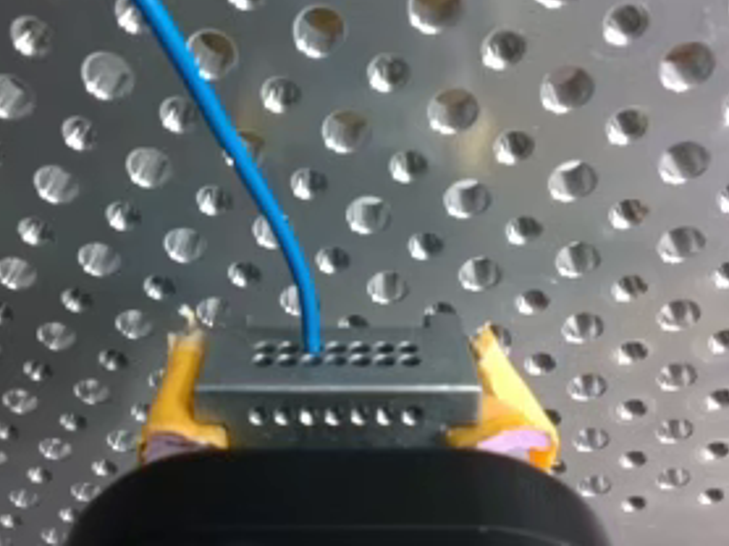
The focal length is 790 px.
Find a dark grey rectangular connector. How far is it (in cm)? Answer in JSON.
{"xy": [386, 389], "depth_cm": 11.3}
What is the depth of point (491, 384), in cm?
12.0
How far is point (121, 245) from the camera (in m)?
0.170
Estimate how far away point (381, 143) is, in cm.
15.0
